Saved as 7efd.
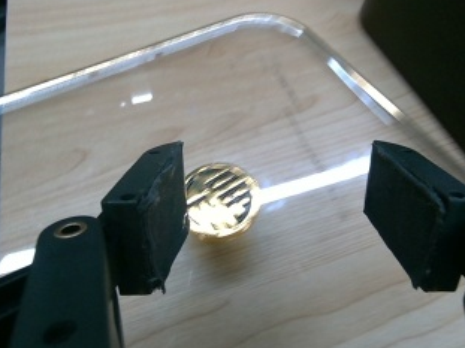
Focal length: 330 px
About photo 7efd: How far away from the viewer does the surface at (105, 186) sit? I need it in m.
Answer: 0.165
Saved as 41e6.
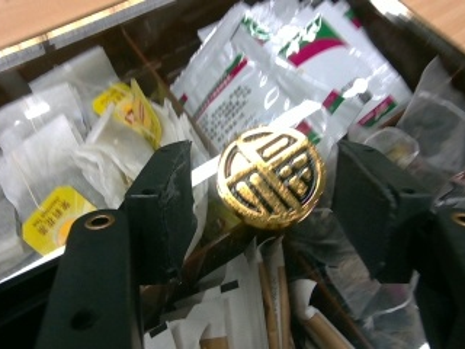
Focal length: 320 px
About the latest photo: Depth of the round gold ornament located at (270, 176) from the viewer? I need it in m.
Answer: 0.095
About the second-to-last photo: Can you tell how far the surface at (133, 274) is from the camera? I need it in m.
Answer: 0.078
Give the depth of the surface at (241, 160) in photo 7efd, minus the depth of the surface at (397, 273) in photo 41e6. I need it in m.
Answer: 0.097
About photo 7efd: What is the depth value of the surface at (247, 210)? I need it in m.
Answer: 0.126
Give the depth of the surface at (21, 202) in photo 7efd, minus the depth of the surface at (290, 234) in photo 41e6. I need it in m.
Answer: 0.042
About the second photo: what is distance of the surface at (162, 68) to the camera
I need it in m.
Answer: 0.202
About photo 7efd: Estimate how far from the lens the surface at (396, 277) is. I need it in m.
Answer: 0.140
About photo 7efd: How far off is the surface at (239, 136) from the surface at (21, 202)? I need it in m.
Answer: 0.112
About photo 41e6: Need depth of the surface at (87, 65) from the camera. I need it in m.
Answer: 0.164
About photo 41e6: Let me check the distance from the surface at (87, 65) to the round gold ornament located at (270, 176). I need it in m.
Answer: 0.124
